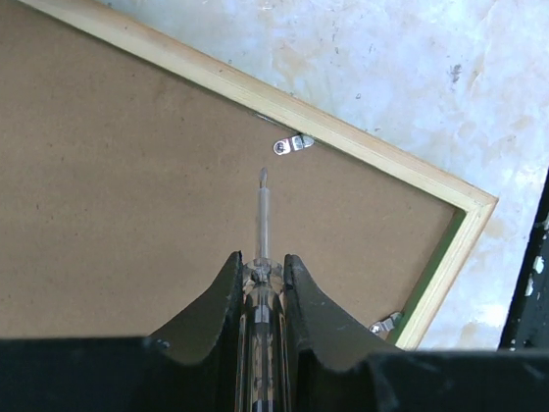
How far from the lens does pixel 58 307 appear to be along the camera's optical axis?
243 mm

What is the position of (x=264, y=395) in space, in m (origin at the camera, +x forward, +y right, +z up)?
(0.095, -0.002, -0.043)

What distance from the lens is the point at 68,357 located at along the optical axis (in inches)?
1.29

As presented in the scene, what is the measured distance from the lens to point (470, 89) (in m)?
0.26

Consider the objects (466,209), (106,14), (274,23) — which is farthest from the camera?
(466,209)

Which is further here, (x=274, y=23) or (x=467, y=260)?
(x=467, y=260)

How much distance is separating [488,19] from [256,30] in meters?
0.14

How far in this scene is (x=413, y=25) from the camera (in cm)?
24.4

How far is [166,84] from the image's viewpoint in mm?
225

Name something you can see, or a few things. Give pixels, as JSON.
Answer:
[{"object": "thin screwdriver", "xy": [263, 206]}]

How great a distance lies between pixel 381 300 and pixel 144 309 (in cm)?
14.8

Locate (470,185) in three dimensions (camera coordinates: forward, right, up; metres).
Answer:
(0.256, 0.117, 0.012)

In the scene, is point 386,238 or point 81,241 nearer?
point 81,241

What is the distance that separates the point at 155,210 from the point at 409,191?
0.15 meters

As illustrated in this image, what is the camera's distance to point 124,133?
0.746ft

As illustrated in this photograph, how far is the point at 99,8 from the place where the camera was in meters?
0.21

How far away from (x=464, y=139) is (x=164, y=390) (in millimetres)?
264

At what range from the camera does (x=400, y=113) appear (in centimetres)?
25.5
